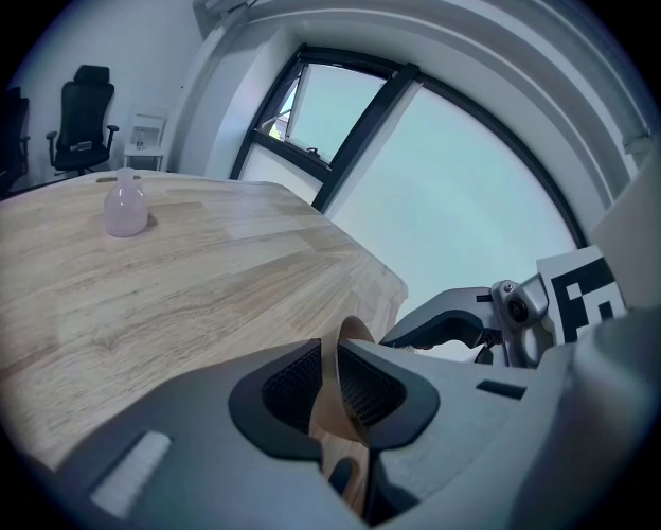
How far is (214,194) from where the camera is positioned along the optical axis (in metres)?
0.356

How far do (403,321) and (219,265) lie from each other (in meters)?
0.258

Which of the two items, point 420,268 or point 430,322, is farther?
point 420,268

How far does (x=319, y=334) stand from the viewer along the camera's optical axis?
231mm

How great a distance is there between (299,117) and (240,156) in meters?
0.641

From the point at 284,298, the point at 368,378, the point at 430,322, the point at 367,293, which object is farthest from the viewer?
the point at 367,293

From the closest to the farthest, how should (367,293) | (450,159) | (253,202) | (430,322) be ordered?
(430,322)
(367,293)
(253,202)
(450,159)

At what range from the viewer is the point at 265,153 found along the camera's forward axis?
1.103 metres

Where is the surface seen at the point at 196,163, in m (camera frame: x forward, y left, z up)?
(1.017, 1.187, 0.892)

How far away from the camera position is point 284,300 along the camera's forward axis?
0.243 m

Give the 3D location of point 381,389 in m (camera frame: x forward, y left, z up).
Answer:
(0.064, -0.025, -0.060)

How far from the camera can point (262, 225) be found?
0.374m

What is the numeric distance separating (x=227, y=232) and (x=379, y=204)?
87.0cm

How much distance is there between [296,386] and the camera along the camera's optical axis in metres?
0.075

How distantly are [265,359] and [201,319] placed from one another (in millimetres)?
139

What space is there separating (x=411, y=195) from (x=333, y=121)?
85.5cm

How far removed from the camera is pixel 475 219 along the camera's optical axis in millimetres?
706

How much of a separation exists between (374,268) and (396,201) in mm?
544

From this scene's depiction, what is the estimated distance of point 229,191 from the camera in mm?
412

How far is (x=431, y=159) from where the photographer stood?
0.716 m

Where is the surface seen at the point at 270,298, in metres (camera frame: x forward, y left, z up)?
(0.232, 0.091, -0.051)

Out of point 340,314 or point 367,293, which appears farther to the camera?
point 367,293

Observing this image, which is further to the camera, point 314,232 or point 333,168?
point 333,168
